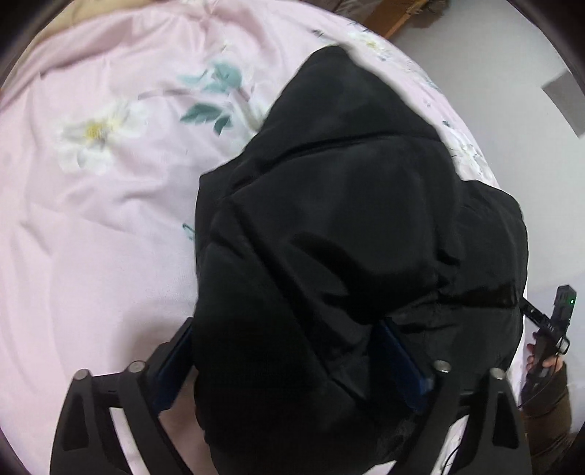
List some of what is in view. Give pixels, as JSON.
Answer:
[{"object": "black puffer jacket", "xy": [340, 226]}]

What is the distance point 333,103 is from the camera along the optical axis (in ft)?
0.323

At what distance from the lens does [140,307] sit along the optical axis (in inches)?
4.09

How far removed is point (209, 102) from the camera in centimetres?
13.9

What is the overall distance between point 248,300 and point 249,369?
0.092 ft

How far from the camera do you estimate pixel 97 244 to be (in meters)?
0.099

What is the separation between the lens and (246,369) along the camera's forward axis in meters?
0.079

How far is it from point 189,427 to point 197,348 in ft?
0.226

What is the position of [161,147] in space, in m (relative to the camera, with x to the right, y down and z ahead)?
(-0.087, -0.073, 0.120)

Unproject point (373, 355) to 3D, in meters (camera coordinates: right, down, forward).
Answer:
(0.042, 0.051, 0.101)

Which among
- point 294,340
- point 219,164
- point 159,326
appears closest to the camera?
point 294,340

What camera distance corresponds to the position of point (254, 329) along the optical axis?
0.269 feet

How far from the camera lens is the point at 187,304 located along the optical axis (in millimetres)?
114

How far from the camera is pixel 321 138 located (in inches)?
3.77

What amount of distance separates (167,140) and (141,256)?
0.081 m

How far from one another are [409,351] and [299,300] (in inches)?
1.92

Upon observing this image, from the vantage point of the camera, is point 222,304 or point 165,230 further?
point 165,230

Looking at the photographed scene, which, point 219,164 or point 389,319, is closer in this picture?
point 389,319
